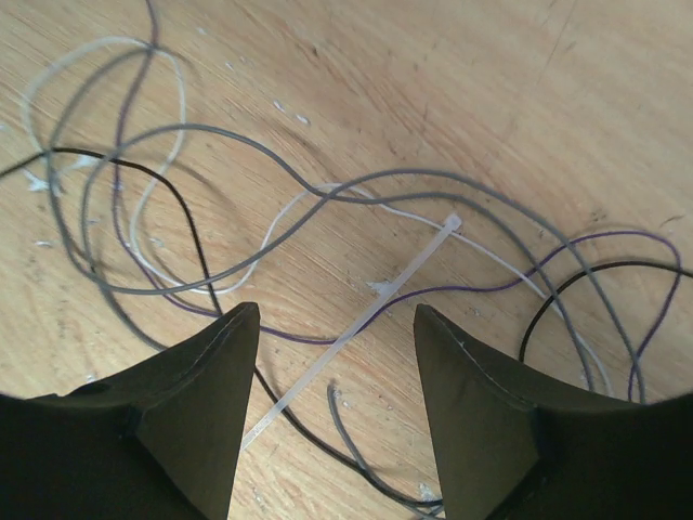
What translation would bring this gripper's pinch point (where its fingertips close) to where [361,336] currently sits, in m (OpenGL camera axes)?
(0.012, -0.023, -0.086)

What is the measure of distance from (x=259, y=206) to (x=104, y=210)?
8.7 cm

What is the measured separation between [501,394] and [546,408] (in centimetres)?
1.3

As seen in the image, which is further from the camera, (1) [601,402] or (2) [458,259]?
(2) [458,259]

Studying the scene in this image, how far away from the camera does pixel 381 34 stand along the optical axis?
0.816ft

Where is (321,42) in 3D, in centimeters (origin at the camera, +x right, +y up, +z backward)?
(-1.6, 12.9, -24.8)

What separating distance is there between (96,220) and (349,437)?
184 mm

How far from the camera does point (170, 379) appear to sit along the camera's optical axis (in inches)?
3.12

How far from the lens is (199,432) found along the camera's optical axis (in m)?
0.087

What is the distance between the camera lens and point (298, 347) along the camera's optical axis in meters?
0.233

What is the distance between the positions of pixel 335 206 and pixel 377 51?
0.096m

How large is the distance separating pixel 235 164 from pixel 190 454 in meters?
0.187

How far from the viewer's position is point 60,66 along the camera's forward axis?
242mm

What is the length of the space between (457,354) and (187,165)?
0.653 feet

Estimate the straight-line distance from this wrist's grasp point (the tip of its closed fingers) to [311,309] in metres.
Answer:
0.088

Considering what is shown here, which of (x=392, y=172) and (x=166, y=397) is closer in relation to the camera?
(x=166, y=397)

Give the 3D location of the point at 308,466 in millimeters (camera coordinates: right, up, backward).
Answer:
(-22, -110, -228)

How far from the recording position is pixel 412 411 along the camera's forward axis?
0.762 feet

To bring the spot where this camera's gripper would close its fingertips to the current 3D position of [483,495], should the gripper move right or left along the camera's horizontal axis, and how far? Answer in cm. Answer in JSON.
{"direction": "right", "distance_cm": 3.1}

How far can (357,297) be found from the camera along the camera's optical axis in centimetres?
23.7

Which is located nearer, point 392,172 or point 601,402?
point 601,402

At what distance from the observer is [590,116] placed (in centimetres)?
24.8

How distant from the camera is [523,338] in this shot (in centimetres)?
23.7

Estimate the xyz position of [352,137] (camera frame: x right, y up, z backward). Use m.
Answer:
(0.002, 0.072, -0.244)

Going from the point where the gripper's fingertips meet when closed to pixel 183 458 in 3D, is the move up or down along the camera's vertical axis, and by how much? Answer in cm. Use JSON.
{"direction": "down", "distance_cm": 1.9}
